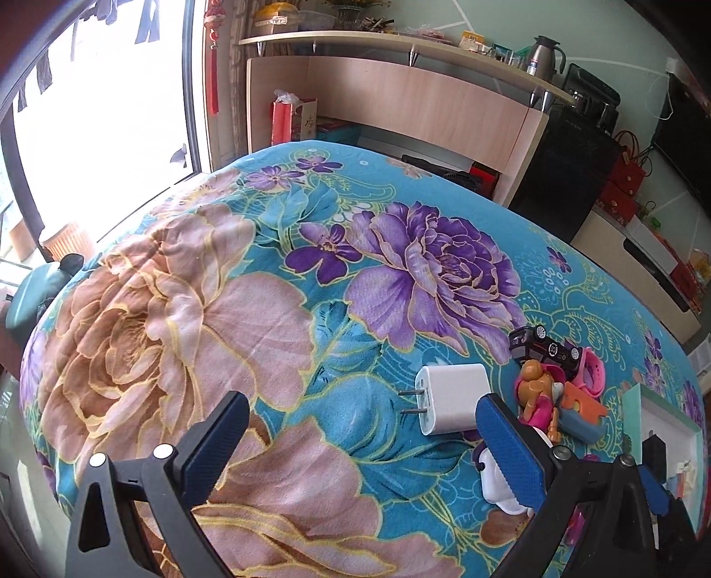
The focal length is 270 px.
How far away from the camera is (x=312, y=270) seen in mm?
222

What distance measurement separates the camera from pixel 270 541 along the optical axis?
0.103m

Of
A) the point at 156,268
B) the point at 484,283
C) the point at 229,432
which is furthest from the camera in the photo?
the point at 484,283

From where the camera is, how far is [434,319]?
0.212 m

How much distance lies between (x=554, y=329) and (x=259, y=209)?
12.96 inches

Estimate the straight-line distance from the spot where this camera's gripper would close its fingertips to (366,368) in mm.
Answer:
47

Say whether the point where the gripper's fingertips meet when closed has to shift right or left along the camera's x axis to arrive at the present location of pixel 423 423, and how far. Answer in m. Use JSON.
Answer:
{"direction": "right", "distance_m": 0.039}

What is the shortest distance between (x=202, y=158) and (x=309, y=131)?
1.924ft

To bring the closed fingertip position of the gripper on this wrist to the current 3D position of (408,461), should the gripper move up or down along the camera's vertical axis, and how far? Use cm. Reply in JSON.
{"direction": "down", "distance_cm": 5.3}

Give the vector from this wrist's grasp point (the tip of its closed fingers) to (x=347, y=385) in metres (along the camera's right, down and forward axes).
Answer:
(-0.008, 0.011, 0.038)

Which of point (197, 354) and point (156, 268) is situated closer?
point (197, 354)

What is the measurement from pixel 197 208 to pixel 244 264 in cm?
10.4

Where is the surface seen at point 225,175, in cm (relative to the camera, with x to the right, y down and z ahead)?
(-17.9, -18.4, 29.7)

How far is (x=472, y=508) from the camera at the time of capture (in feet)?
0.413

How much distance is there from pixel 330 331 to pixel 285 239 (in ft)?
0.319

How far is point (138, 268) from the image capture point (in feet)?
0.598

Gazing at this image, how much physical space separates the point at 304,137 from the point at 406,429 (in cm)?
136.4

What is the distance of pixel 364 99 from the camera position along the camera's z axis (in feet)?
3.671

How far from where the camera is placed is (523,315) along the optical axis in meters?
0.231

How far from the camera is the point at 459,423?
0.473ft

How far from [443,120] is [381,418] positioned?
140.3 centimetres

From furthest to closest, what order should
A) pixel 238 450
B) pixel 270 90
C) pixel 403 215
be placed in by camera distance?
pixel 270 90 → pixel 403 215 → pixel 238 450

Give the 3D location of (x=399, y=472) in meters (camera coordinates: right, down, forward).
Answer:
(0.022, 0.092, 0.139)

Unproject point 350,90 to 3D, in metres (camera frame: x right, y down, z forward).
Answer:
(-0.054, -1.193, 1.103)

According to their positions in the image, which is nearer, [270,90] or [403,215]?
[403,215]

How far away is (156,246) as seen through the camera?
19.8cm

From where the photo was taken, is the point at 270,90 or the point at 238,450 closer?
the point at 238,450
